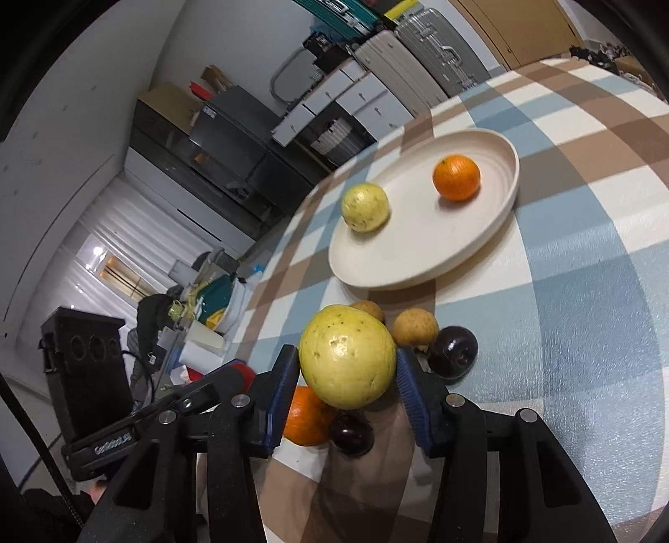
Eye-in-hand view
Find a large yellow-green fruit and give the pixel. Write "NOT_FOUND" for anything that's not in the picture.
(346, 361)
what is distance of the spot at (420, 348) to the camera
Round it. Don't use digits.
Fourteen centimetres
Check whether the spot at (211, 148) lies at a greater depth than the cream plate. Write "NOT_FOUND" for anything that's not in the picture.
Yep
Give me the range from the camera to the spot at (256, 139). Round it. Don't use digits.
One hundred eighty-two centimetres
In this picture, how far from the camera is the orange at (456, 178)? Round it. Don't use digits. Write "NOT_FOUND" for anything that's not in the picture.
Seventeen centimetres
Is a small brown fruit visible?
Yep
